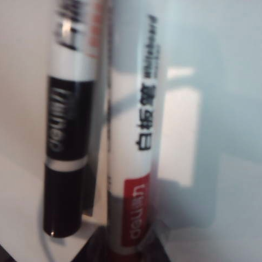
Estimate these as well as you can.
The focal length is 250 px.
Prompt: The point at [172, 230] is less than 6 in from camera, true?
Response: Yep.

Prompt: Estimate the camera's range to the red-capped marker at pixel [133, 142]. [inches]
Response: About 3.0 in.

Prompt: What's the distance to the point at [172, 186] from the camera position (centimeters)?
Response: About 9.1 cm.

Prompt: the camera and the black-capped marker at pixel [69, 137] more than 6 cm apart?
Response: Yep.

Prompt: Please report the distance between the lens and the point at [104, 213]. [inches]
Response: About 4.2 in.

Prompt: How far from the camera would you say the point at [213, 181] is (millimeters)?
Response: About 86 mm.

